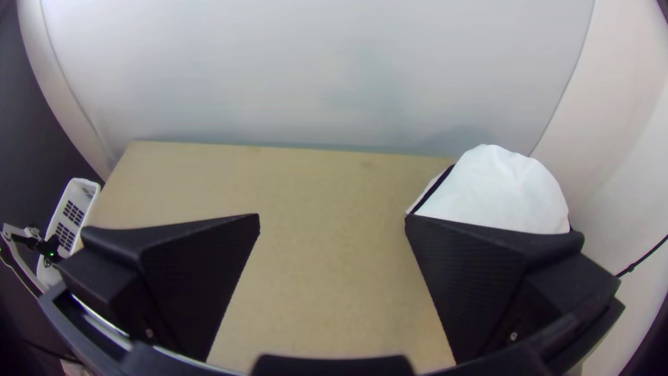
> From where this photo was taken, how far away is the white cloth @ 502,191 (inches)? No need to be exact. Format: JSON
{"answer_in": 13}
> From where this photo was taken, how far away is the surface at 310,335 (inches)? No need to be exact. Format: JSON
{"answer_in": 13}
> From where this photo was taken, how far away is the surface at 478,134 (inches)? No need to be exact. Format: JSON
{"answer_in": 23}
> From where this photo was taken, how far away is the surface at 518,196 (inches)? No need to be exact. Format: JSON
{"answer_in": 12}
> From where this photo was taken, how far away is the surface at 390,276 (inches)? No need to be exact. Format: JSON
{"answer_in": 16}
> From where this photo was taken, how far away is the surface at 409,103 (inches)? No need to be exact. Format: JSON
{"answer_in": 22}
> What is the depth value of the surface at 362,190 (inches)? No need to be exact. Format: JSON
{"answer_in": 21}
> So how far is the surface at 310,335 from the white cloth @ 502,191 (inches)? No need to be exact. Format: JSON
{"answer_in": 16}
